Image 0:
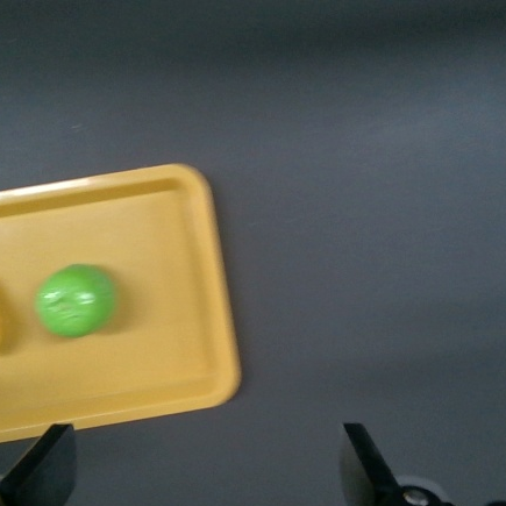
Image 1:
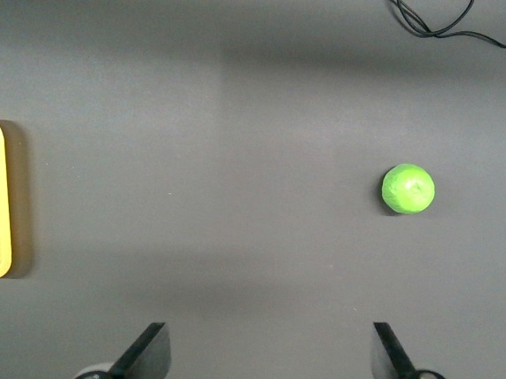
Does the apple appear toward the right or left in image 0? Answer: left
